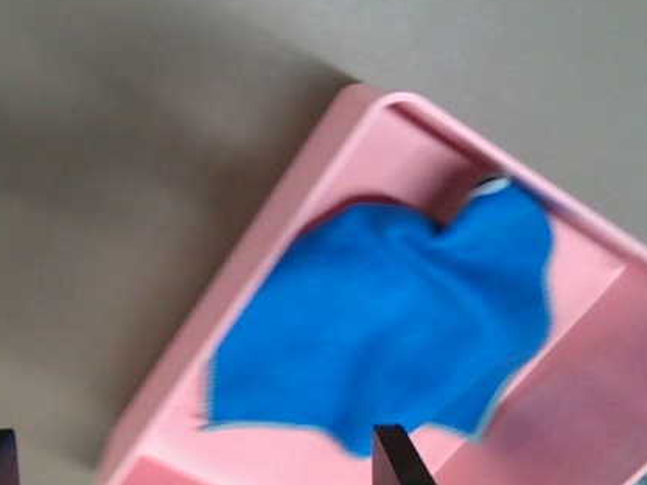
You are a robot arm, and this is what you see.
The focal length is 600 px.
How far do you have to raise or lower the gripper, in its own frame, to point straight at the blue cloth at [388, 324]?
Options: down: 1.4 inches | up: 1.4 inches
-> down: 1.4 inches
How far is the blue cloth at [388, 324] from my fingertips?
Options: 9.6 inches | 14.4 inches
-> 9.6 inches
